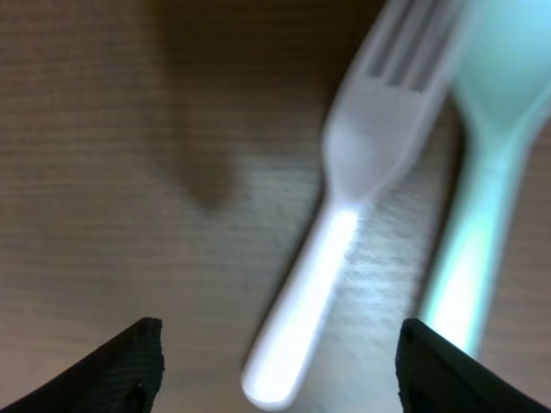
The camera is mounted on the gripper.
**Question:** How far are the surface at (83, 208) and the surface at (459, 306) from each other? Roughly is fine.
**Answer:** 14 centimetres

**Question:** How far are the surface at (478, 252) and the surface at (212, 379) from each other? Roughly is fine.
**Answer:** 12 centimetres

**Question:** How far are the surface at (377, 215) and the surface at (168, 279) from each other? Roughly is fine.
**Answer:** 8 centimetres

**Question:** Could you check which is nearer to the camera, the surface at (212, 379) or the surface at (459, 306)?
**Answer:** the surface at (459, 306)

**Question:** From the camera, how far is the surface at (467, 114)? Roughly is fine.
**Answer:** 11 centimetres

**Question:** Where along the depth axis is the surface at (478, 252), counting from the camera? Roughly is fine.
**Answer:** 12 centimetres

**Question:** Give me the depth of the surface at (168, 279). Roughly is fine.
**Answer:** 14 centimetres

**Question:** Estimate depth: the surface at (377, 215). Roughly is fine.
**Answer:** 12 centimetres

